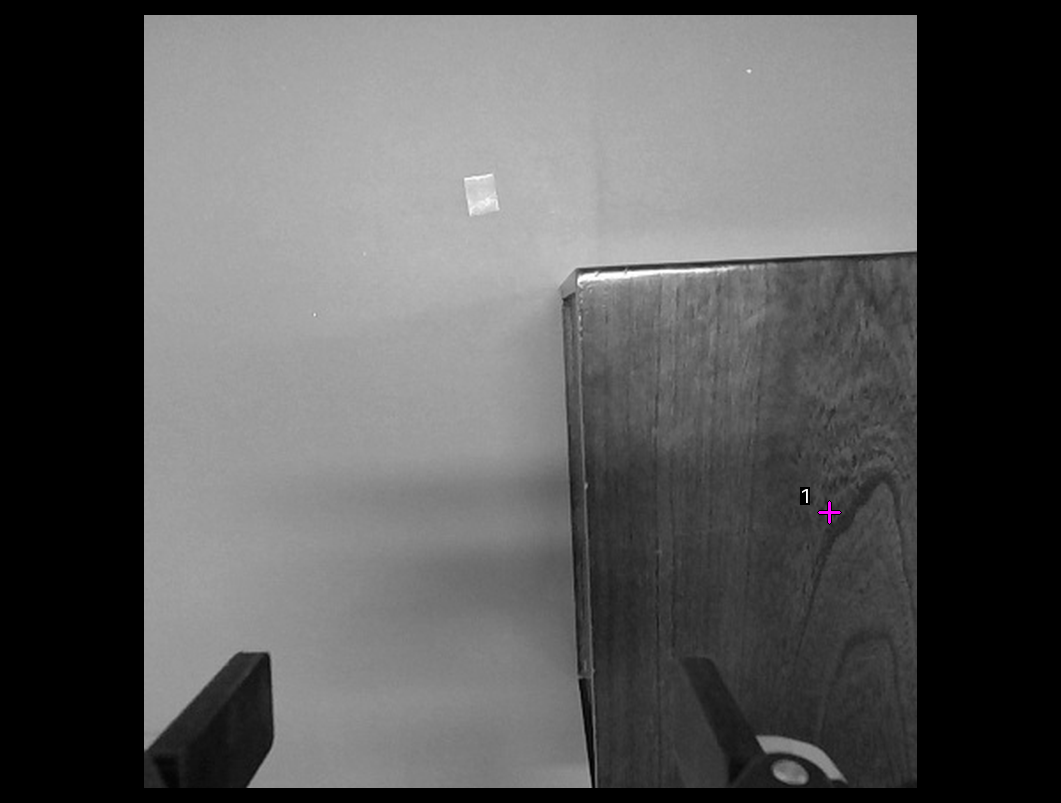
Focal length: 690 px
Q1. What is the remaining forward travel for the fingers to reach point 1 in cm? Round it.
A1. 20

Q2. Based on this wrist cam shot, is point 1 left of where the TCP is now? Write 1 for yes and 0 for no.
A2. 0

